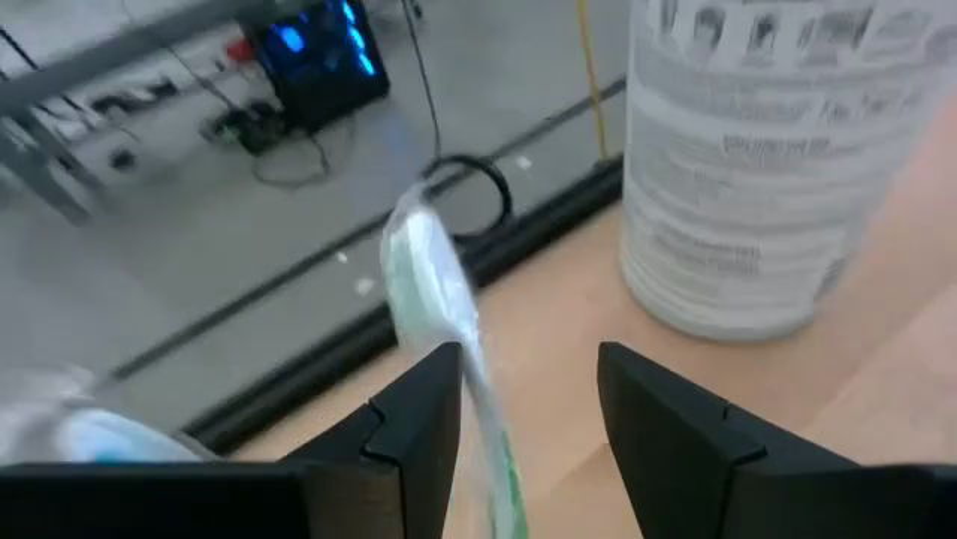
left or right of the gripper, the white canister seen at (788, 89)?
Answer: right
In the camera on the hand, the white canister is how much up or down from the gripper center line?
Answer: 2.3 inches up
Checking: how far is the white canister from my camera right now?
Answer: about 5.4 inches
